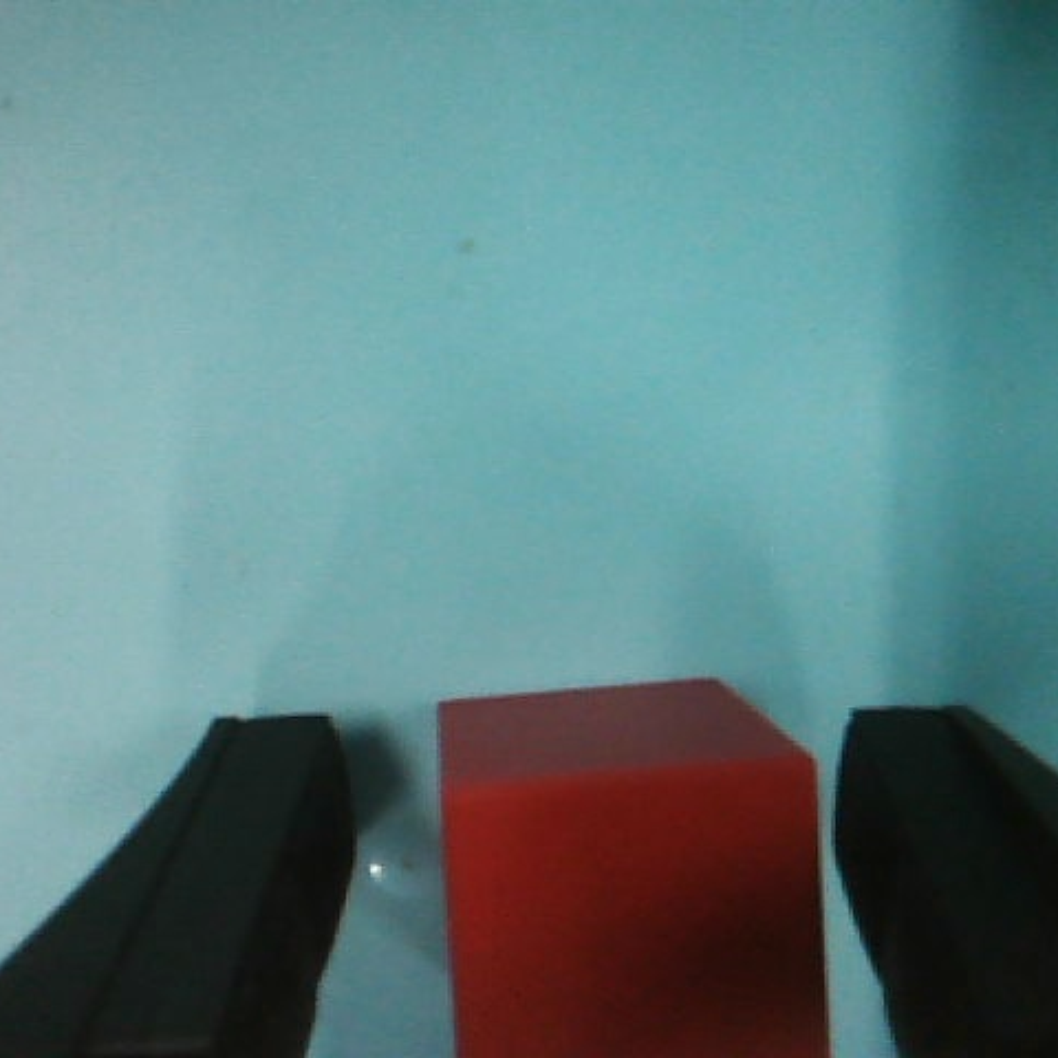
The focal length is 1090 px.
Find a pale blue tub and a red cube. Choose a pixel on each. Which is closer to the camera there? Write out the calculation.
Pale blue tub: pixel (538, 331), depth ≈ 14.7 cm
Red cube: pixel (635, 884), depth ≈ 11.3 cm
Depths: 11.3 < 14.7
Closer to the camera: red cube
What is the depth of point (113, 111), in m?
0.138
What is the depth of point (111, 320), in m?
0.139
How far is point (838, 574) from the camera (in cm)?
15.4
